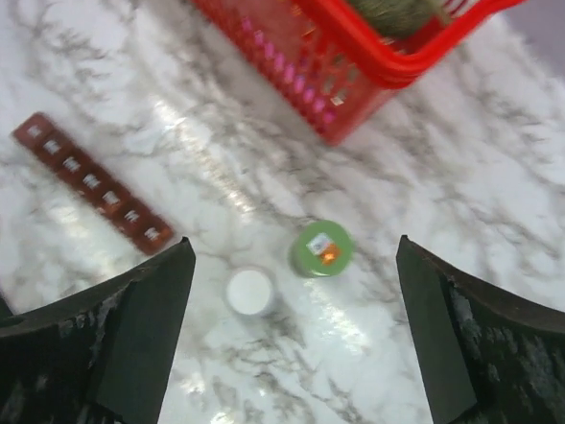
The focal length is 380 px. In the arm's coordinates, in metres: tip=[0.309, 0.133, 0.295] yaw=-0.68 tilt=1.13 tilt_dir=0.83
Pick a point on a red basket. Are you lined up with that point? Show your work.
Red basket: pixel (289, 21)
Spot straight below the gripper: (272, 281)
Offset right in the image: about 0.005 m
Offset up in the image: about 0.185 m
Image right, in the arm's axes = (cos(yaw), sin(yaw)) = (cos(-0.68), sin(-0.68)) = (0.778, -0.629)
Image up, in the arm's axes = (-sin(yaw), cos(yaw)) = (0.629, 0.778)
Move = offset right * image right + offset up * image up = 0.005 * (0.778, -0.629) + 0.185 * (0.629, 0.778) = (0.120, 0.141) m
Target = tip + move = (0.309, 0.133) + (0.120, 0.141) = (0.429, 0.274) m
Distance to move = sqrt(0.120^2 + 0.141^2) = 0.185 m
Lined up (within 0.02 m)? 0.185 >= 0.02, so no
